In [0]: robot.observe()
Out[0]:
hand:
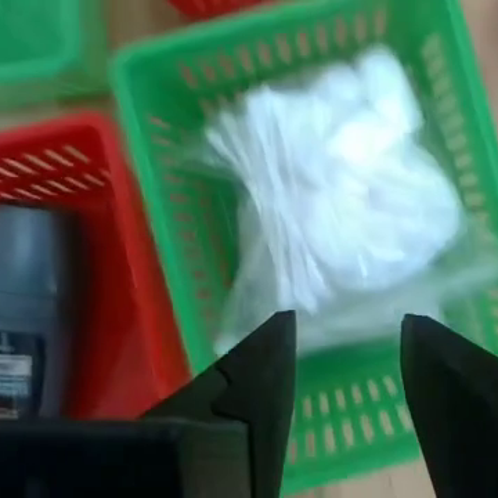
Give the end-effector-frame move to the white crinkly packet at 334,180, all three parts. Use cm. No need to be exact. 0 to the left, 3 up, 5 forward
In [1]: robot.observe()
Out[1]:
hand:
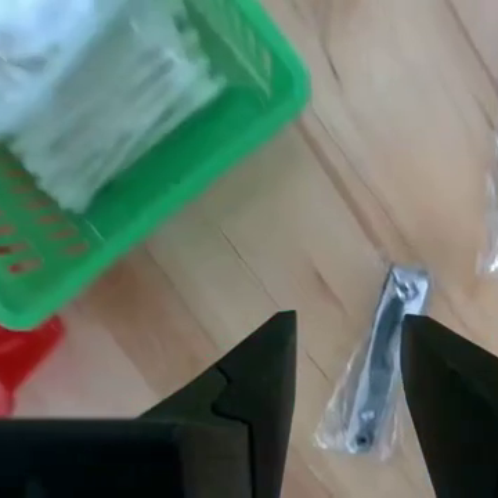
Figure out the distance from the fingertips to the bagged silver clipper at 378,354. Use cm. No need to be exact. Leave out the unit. 8
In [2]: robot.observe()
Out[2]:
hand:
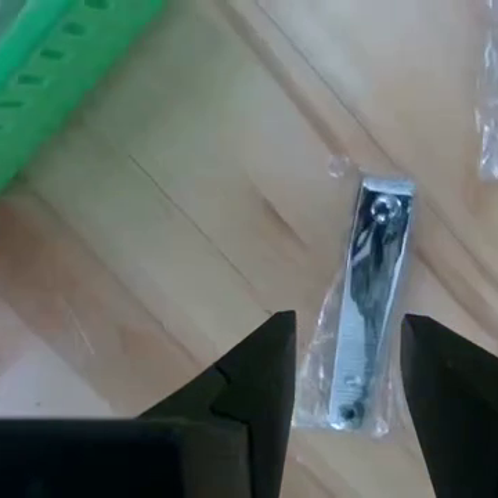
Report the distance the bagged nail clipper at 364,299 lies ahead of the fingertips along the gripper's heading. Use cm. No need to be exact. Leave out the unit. 3
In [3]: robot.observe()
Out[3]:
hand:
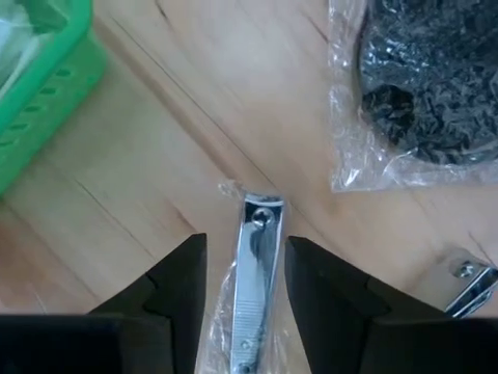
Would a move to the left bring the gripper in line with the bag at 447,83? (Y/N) N
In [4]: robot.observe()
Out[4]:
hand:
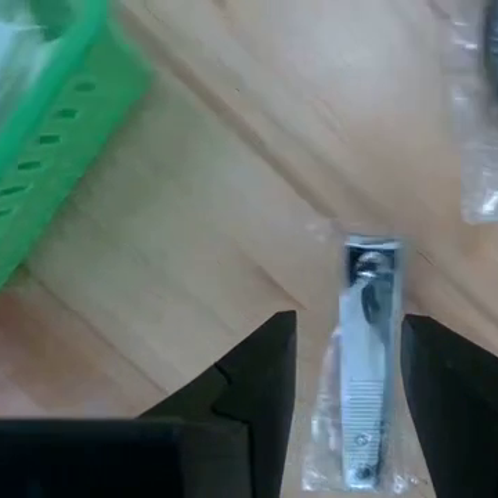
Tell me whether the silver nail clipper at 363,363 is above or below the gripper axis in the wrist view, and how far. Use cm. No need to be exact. 2 down
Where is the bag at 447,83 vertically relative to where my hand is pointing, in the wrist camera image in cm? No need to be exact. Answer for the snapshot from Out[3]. 5 up
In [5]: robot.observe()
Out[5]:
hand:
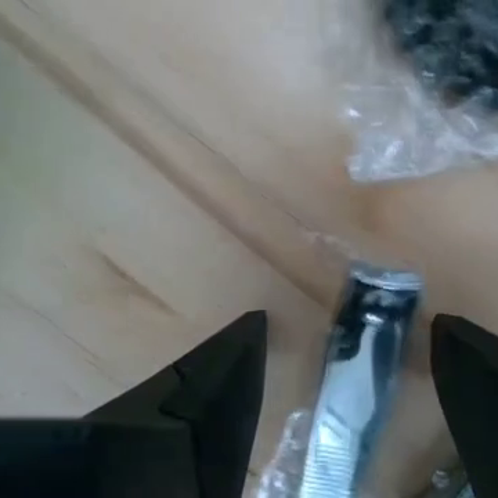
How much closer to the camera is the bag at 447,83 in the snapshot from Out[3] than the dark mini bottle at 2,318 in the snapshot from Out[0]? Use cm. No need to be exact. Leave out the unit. 4
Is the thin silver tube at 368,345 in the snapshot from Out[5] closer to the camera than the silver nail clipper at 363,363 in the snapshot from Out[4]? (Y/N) Y
